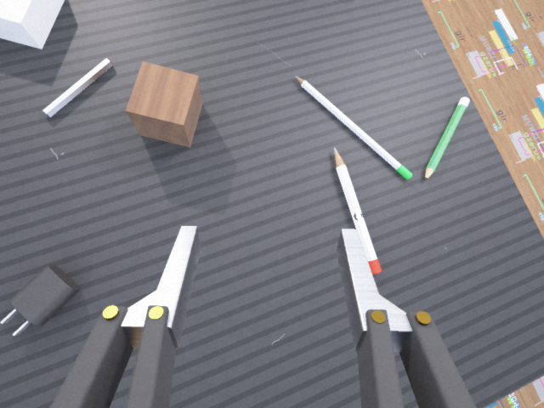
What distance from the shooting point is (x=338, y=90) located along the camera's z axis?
1.079 ft

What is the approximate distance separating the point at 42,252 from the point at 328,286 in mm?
237

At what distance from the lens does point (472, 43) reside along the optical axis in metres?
1.30

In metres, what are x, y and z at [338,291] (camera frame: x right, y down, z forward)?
(0.058, 0.077, 0.285)

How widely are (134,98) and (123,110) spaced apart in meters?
0.05

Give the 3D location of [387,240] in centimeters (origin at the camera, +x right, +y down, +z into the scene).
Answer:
(10.6, 3.3, 30.1)

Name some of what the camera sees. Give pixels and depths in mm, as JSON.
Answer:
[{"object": "pencil", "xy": [357, 214], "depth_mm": 293}, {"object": "plug", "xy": [42, 297], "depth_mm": 238}, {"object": "block", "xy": [165, 104], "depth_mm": 255}]

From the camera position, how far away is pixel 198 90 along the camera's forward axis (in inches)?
10.87

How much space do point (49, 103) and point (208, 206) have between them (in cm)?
16.8

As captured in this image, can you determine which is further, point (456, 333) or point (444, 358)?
point (456, 333)

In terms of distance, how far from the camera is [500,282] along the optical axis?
307 mm

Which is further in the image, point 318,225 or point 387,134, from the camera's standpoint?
point 387,134

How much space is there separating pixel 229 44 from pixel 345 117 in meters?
0.14

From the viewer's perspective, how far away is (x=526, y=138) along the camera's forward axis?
1.24 meters

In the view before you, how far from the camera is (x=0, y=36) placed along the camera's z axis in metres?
0.29

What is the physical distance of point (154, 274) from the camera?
0.27 m

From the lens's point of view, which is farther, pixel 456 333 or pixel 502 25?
pixel 502 25

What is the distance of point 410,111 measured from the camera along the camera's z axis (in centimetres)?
33.5
